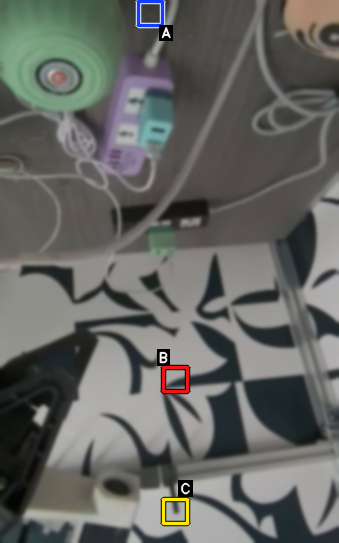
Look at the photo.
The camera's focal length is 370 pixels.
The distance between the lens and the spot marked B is 31.6 in.
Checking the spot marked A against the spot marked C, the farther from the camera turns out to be the spot marked C.
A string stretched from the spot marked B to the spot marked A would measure 26.5 in.
